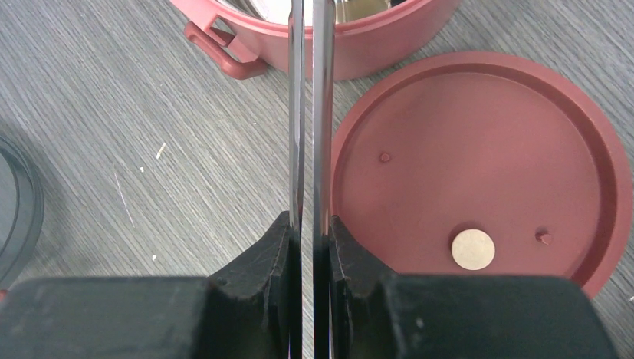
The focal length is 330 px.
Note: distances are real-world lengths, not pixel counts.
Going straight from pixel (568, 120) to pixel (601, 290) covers 0.090 m.
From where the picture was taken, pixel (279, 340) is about 0.082 m away.
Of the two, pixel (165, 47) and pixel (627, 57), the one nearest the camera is pixel (627, 57).
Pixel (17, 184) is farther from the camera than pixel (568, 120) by 0.040 m.
